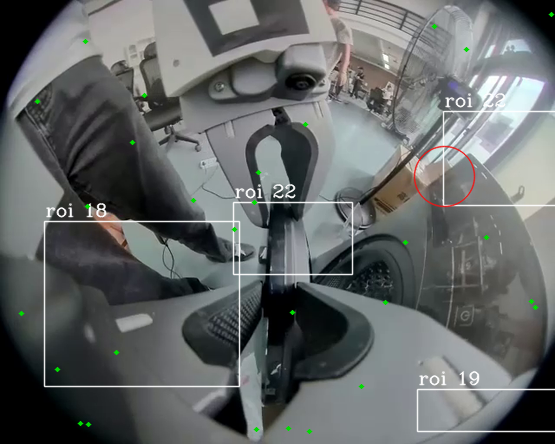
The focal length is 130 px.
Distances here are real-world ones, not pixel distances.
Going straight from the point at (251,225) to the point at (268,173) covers 49.5 cm.
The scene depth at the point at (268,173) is 109.3 cm.
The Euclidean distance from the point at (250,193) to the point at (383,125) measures 420.7 cm.
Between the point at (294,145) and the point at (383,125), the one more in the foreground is the point at (294,145).
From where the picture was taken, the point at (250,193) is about 10.3 cm away.
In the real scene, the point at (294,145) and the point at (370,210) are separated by 122.5 cm, point to point.
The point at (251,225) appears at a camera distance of 88.0 cm.
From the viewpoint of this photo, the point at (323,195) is 107.4 cm away.
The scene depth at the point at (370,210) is 104.1 cm.
